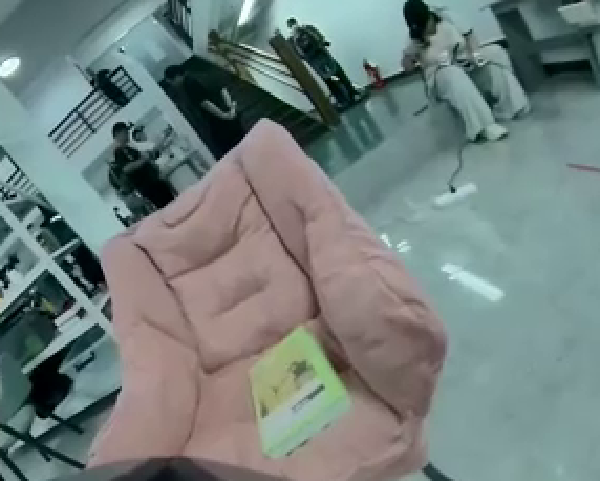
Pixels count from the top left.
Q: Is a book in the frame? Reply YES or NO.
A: YES
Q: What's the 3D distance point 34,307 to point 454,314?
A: 7.3 feet
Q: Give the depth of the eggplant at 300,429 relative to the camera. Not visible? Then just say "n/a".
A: n/a
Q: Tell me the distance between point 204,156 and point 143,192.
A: 2.7 feet
